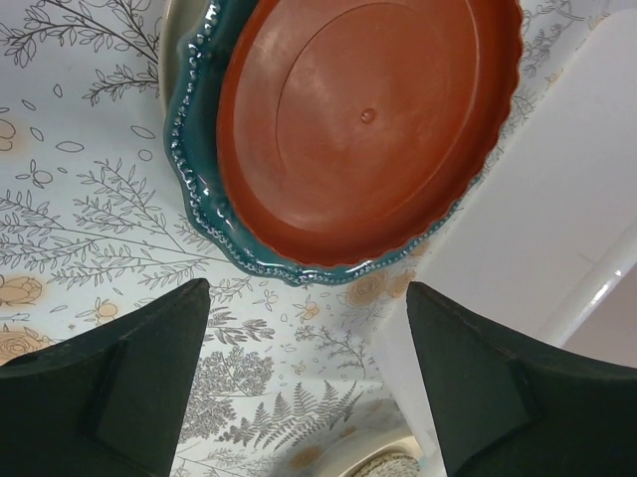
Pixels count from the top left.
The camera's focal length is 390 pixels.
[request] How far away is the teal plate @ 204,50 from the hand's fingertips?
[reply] Estimated at 10.0 centimeters.
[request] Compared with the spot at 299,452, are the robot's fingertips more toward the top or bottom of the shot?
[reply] The robot's fingertips are closer to the top edge than the spot at 299,452.
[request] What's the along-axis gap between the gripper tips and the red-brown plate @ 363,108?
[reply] About 10.3 centimeters, forward only.
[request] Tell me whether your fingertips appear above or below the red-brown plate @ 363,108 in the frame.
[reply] In the frame, the fingertips are below the red-brown plate @ 363,108.
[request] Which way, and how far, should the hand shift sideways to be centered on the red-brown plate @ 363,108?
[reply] That's 2.9 centimeters to the right.
